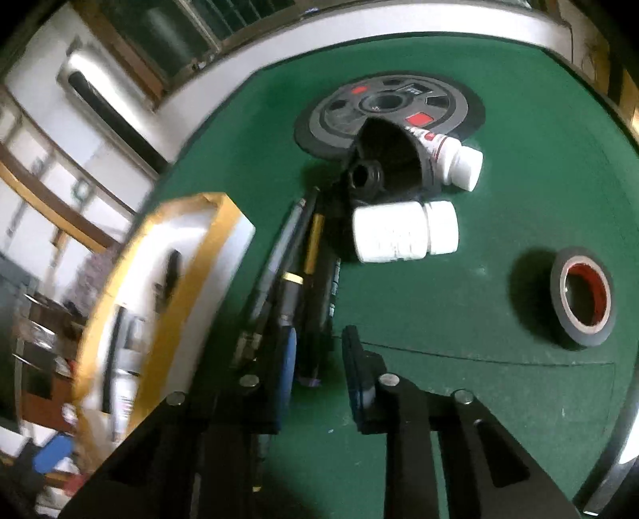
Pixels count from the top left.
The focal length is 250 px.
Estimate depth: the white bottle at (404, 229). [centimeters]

About 12.2cm.

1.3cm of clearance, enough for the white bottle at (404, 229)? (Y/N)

N.

